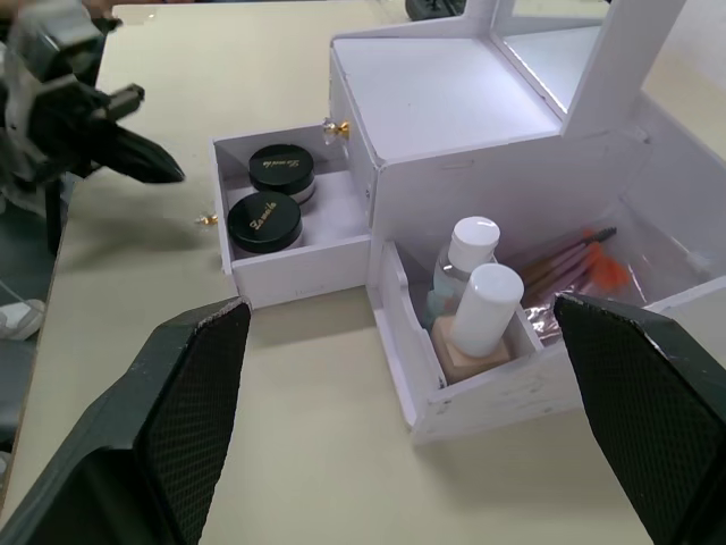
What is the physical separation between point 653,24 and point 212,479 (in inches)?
10.30

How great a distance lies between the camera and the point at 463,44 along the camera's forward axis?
0.348 metres

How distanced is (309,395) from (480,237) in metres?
0.147

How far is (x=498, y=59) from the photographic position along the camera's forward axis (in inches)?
13.08

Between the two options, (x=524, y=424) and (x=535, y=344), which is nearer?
(x=535, y=344)

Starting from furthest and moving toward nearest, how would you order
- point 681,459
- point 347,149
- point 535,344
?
point 347,149 > point 535,344 > point 681,459

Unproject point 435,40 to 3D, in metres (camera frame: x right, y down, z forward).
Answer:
(0.055, -0.180, 0.352)

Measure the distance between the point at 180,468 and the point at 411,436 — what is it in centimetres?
21.6

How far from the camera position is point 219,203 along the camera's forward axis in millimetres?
312

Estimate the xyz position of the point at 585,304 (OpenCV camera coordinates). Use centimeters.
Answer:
(4.5, 0.7, 9.1)

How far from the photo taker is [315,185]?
382 mm

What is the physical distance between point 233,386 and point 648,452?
0.073 meters

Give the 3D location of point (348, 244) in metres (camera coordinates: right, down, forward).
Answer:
(-0.011, -0.015, 0.289)

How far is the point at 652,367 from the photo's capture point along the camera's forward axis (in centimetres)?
7.0

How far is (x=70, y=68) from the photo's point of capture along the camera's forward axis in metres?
0.288

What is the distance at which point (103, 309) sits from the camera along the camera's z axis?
0.315 metres

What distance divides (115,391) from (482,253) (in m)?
0.183

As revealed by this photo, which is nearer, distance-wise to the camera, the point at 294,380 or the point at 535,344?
the point at 535,344

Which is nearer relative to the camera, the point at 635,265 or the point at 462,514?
the point at 462,514

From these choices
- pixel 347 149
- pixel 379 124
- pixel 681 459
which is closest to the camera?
pixel 681 459

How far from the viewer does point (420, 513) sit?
244 mm

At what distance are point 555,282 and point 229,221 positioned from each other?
23.1cm

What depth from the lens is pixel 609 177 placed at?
0.964 feet
